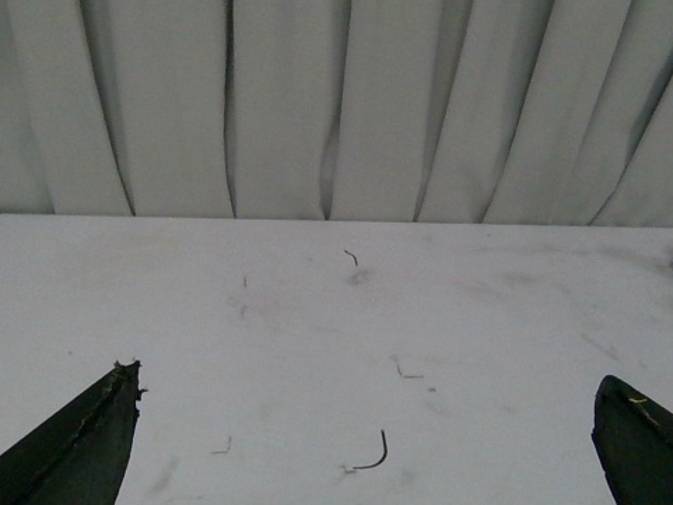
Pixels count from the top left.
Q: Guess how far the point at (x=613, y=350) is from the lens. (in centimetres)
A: I'd say 52.5 cm.
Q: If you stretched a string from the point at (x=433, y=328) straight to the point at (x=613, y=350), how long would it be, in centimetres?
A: It comes to 16.5 cm.
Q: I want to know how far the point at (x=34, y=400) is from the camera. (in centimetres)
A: It's about 42.3 cm away.
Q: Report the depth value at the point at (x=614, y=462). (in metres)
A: 0.096 m.
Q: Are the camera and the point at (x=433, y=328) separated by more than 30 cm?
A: yes
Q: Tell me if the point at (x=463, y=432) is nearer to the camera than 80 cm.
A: yes
